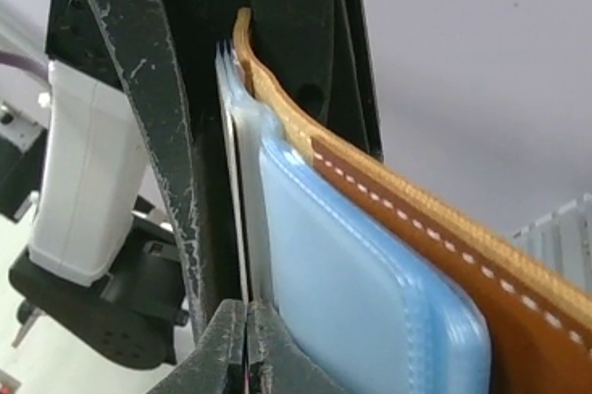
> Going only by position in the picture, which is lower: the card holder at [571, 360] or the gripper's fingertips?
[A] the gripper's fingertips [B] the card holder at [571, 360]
B
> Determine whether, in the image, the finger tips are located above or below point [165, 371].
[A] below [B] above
B
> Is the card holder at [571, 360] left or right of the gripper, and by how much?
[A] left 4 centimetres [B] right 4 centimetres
B
